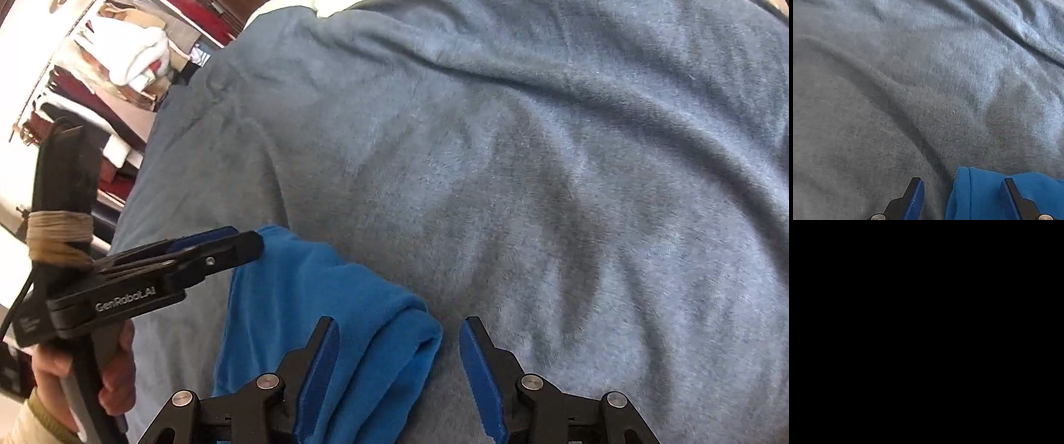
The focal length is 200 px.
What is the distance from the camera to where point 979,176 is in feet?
0.389

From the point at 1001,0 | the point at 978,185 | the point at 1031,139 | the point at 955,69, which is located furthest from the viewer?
the point at 1001,0

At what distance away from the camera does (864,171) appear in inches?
4.96

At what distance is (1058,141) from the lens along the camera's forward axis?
14.3cm

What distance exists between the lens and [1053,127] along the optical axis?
0.488 ft

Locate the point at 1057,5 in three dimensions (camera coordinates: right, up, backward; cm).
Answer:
(16.7, 15.3, -19.9)

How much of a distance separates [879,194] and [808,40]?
0.169 meters

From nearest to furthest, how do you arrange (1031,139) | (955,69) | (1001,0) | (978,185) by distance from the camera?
(978,185)
(1031,139)
(955,69)
(1001,0)

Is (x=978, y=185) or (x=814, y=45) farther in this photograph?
(x=814, y=45)

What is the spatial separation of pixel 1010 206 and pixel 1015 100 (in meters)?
0.100

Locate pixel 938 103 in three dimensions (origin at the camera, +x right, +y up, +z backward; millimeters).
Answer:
(8, 5, -148)

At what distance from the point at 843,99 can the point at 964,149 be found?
0.101 meters

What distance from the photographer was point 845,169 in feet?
0.412

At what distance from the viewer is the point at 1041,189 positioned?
0.353ft

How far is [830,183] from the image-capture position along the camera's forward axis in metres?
0.121

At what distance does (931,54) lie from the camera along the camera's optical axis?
0.559 feet

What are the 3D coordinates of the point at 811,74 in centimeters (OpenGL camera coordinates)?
(-10.8, 3.5, -15.4)

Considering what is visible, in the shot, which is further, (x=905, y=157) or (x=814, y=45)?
(x=814, y=45)

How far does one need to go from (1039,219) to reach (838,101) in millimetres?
152

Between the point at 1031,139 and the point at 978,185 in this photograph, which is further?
the point at 1031,139

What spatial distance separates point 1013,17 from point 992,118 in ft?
0.447

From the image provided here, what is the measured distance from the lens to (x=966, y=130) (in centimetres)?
14.1

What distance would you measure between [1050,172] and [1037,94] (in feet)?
0.248
